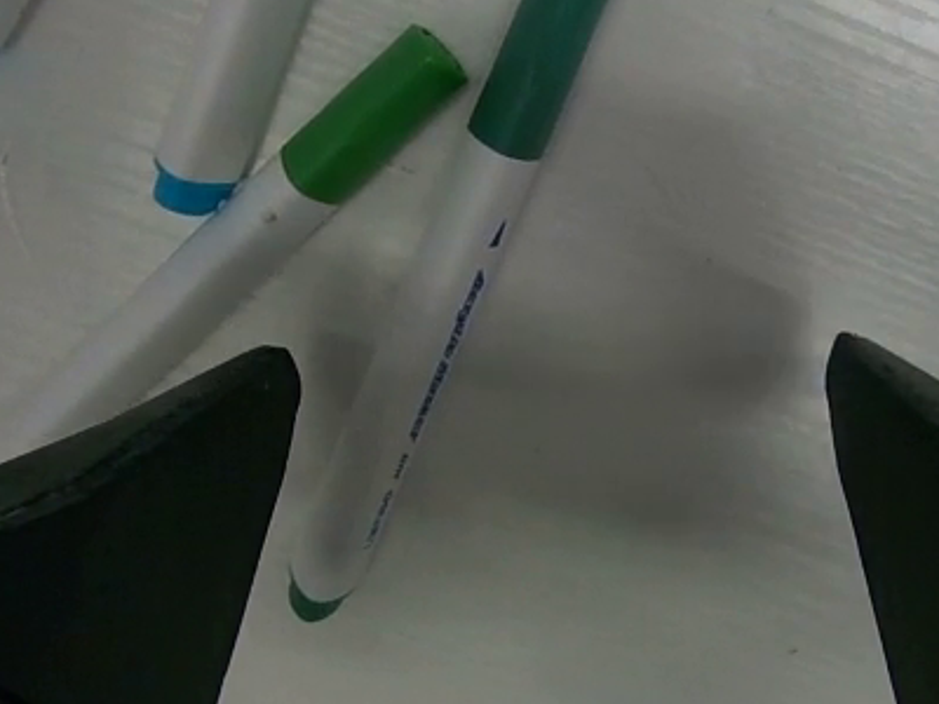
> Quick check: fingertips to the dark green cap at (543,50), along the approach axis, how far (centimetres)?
Around 3.3 cm forward.
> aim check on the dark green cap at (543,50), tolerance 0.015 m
nope
